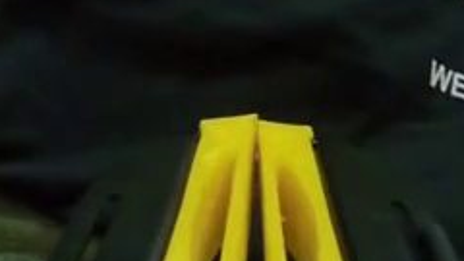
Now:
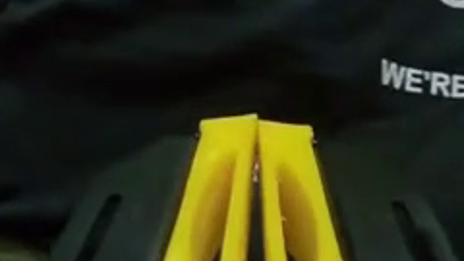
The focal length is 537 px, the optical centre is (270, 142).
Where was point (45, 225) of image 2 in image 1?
[60, 191]
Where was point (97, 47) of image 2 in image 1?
[138, 7]
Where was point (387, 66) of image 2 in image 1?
[436, 69]
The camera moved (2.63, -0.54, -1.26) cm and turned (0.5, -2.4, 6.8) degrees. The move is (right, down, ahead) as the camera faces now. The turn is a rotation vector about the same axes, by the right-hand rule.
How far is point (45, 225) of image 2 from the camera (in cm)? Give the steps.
In image 1: (60, 191)
Lens distortion: too large to triangulate
Depth by eye ≈ 21.5 cm
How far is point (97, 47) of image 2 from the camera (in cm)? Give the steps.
In image 1: (138, 7)
Lens distortion: too large to triangulate
Depth by eye ≈ 24.1 cm
